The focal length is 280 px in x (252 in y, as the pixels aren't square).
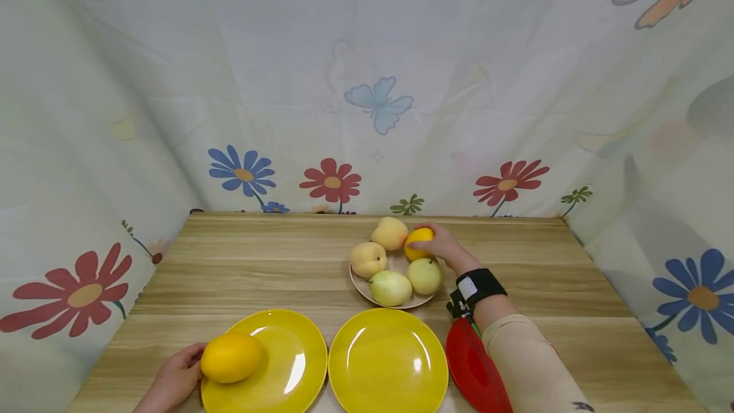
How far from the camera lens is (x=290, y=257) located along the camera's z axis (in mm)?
659

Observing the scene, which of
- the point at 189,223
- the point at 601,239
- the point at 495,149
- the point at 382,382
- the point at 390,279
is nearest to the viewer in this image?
the point at 382,382

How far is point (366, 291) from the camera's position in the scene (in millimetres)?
568

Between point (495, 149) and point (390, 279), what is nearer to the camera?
point (390, 279)

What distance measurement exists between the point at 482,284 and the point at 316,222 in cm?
44.7

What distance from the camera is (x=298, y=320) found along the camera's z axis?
0.516 m

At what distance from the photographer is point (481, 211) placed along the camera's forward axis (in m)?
0.757

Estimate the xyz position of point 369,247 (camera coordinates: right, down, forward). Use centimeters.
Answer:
(1.5, 9.7, 58.0)

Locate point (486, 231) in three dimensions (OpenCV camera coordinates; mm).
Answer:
(317, 72, 716)

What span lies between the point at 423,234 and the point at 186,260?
1.755 feet

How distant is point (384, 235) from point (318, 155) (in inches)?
9.68

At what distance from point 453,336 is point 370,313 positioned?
151mm

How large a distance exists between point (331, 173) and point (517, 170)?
42.1 centimetres

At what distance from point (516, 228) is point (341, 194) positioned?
46.7 centimetres

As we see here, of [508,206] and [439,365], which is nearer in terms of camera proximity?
[439,365]

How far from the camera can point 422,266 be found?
21.25 inches

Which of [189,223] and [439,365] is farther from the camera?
[189,223]

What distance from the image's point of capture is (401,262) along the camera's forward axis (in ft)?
2.133

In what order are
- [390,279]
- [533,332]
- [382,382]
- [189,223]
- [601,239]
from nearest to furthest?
[533,332] → [382,382] → [390,279] → [601,239] → [189,223]

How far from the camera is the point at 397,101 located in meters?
0.514

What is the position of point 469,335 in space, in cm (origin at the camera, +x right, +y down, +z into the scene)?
(18.5, 25.0, 48.5)

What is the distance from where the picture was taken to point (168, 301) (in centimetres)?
57.2

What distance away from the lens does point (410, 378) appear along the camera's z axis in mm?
449
